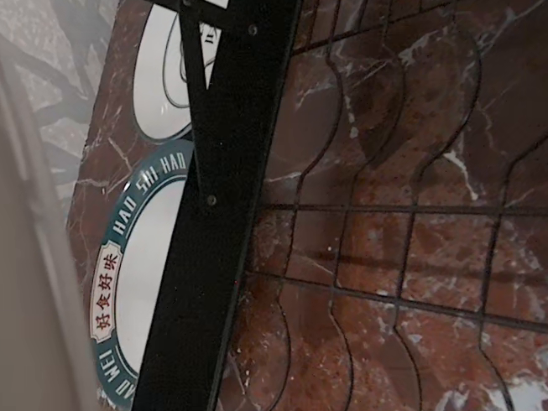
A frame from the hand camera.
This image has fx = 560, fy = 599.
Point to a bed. not found
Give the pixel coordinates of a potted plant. not in frame
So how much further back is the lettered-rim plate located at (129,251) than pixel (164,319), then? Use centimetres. 18.7cm
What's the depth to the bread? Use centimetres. not in the image
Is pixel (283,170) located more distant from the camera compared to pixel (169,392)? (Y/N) Y
